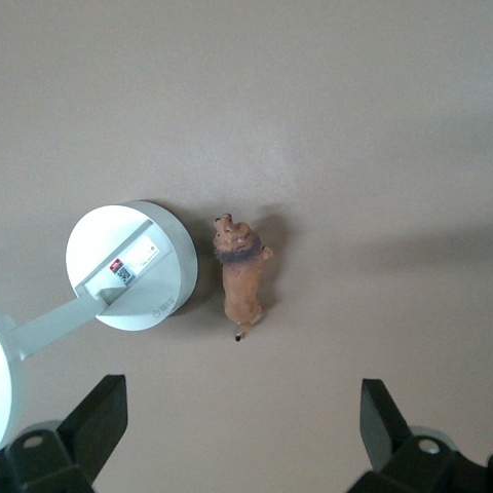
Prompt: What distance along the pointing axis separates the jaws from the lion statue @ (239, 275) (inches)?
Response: About 5.6 inches

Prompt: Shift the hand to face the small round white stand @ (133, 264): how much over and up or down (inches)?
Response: 4.5 inches to the left and 1.3 inches up

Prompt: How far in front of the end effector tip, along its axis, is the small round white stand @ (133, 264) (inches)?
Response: About 8.0 inches

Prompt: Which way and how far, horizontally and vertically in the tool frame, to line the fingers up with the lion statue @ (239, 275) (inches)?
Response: 0.5 inches to the left and 1.2 inches up

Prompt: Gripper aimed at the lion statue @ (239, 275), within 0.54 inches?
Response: No

